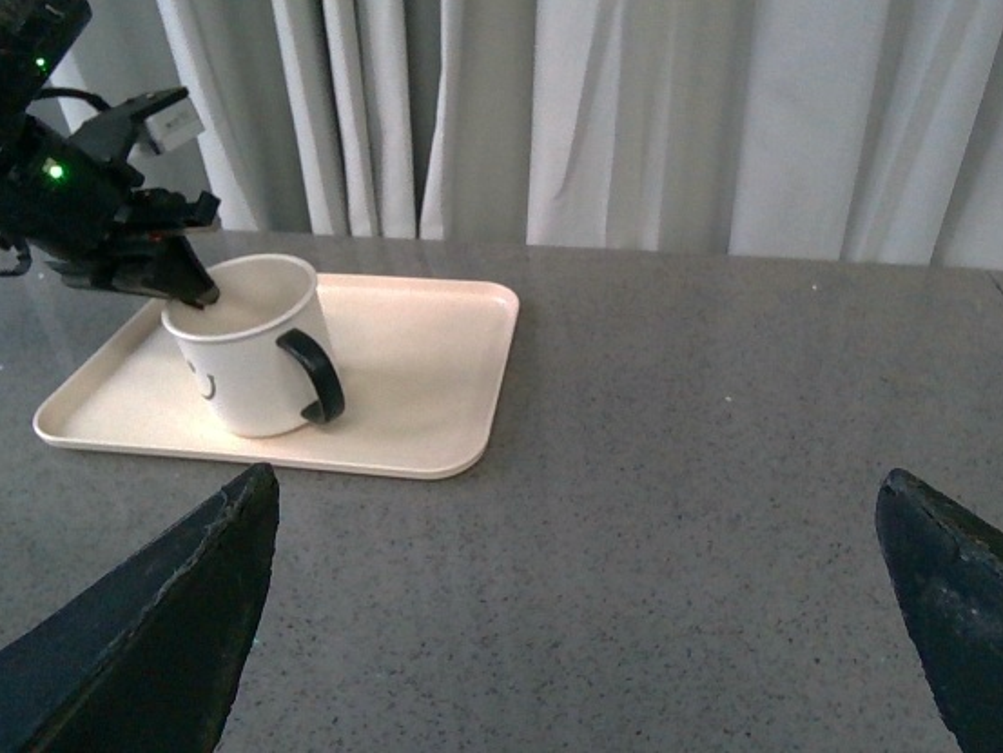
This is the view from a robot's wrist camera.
Query: To slide the mug toward the centre of the photo, which side of it should I push, right or left?
Result: Left
Query: Seen through the front of a slide of this image, which side holds the handle, right or left?
Result: Left
Query: In the picture, is moving to the handle from the centre a move towards or away from the right edge?
Result: Away from
